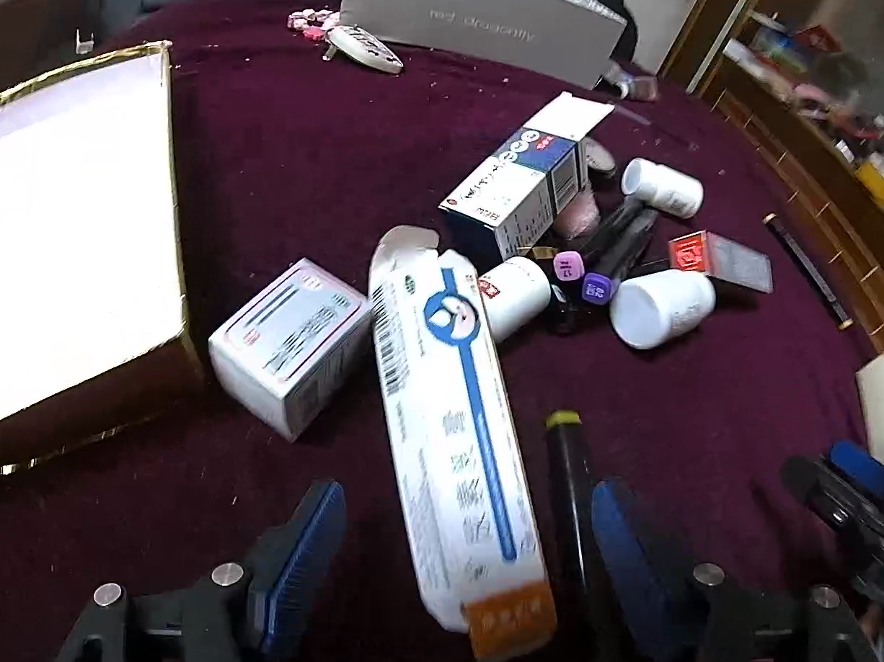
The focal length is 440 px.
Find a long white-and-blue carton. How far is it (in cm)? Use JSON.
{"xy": [462, 440], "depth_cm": 13.6}
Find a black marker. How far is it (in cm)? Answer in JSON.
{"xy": [570, 505], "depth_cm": 15.6}
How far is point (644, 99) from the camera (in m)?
0.458
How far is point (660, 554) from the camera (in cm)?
7.4
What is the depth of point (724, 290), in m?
0.251
